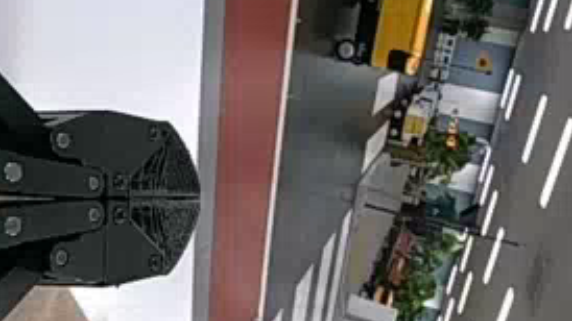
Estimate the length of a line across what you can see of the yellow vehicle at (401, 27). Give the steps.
True span ≈ 61.6 cm
Edge pixels: (359, 19), (426, 32)
Apparent span = √((426 - 359)² + (32 - 19)²) = 68 px
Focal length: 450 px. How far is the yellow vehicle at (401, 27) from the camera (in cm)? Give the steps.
Distance = focal length × true span / apparent span = 450 × 61.6 / 68 = 407.6 cm
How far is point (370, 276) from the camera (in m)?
11.288
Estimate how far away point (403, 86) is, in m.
9.542
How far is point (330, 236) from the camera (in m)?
5.894
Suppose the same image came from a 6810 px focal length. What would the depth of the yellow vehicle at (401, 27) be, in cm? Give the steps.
Distance = focal length × true span / apparent span = 6810 × 61.6 / 68 = 6169.1 cm
